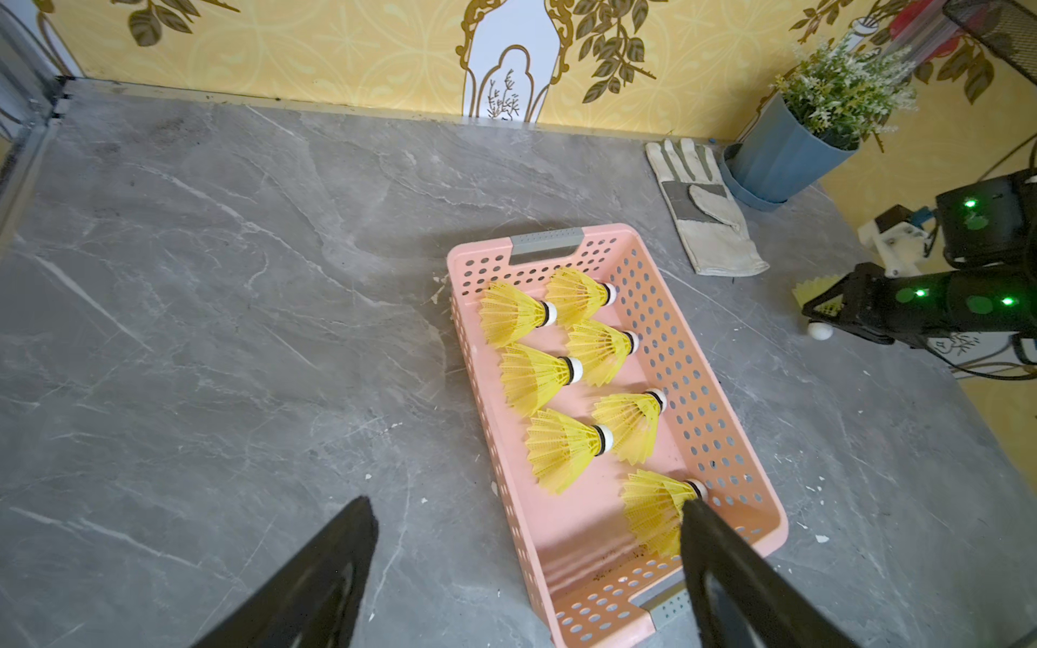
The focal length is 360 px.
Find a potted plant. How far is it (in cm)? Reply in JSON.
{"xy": [840, 93], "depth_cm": 48.1}
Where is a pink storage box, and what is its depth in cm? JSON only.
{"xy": [585, 563], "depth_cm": 31.4}
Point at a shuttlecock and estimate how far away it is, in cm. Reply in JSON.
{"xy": [563, 444], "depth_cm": 31.4}
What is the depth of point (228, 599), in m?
0.249
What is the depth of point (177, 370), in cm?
29.8
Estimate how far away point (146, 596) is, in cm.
24.0
